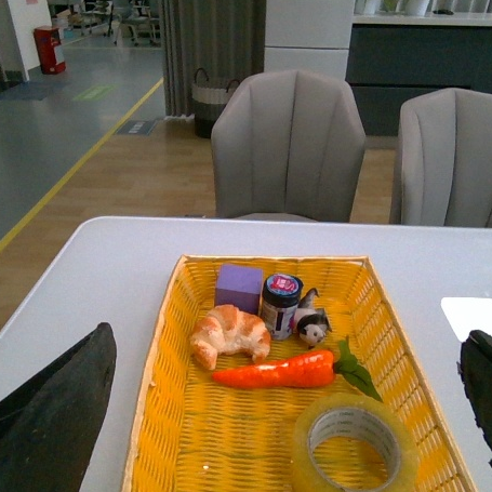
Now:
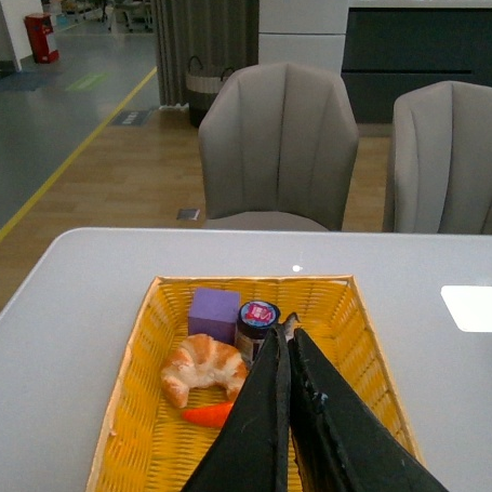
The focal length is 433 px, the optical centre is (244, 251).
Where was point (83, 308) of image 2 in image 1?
[110, 287]
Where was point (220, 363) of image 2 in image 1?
[246, 330]
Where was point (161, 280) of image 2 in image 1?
[187, 258]
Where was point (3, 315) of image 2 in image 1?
[34, 292]
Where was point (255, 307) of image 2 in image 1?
[279, 279]
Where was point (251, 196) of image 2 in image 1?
[260, 197]
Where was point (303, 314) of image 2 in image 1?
[320, 292]
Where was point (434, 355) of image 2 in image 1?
[444, 330]
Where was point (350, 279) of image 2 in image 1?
[366, 260]
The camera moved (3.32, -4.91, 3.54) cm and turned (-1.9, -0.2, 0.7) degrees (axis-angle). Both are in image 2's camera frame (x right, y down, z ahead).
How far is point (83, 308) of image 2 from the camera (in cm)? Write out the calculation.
Match in image 1: (110, 287)
Lens distortion: small
Without the rotation = (110, 287) rotated by (1.9, 0.2, -0.7) degrees = (112, 274)
Shift in y = 274 − 308 = -34 px
Pixels from centre = 274 − 251 = 23 px
Depth = (focal length × move down − pixels from centre × move ahead) / shift = (433 × (-4.91) − 23 × 3.54) / (-34) = (-2126.03 − 81.42) / (-34) = -2207.45 / (-34) = 64.9 cm
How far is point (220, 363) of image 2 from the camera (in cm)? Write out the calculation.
Match in image 1: (246, 330)
Lens distortion: small
Without the rotation = (246, 330) rotated by (1.9, 0.2, -0.7) degrees = (248, 315)
Shift in y = 315 − 363 = -48 px
Pixels from centre = 315 − 251 = 64 px
Depth = (focal length × move down − pixels from centre × move ahead) / shift = (433 × (-4.91) − 64 × 3.54) / (-48) = (-2126.03 − 226.56) / (-48) = -2352.59 / (-48) = 49.0 cm
